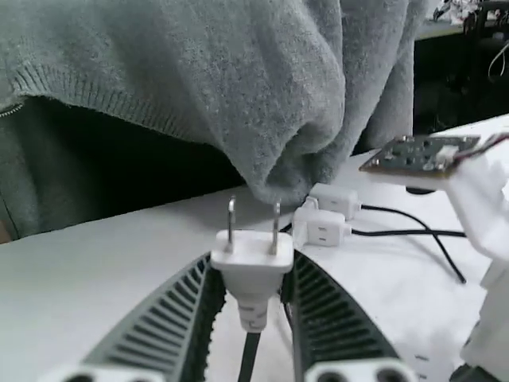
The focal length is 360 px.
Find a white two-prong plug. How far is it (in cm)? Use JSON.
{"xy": [253, 260], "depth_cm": 11.5}
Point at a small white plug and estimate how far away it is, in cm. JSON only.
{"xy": [336, 199], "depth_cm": 36.5}
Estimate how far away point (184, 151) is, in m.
0.498
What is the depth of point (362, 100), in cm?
40.4
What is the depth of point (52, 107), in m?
0.428
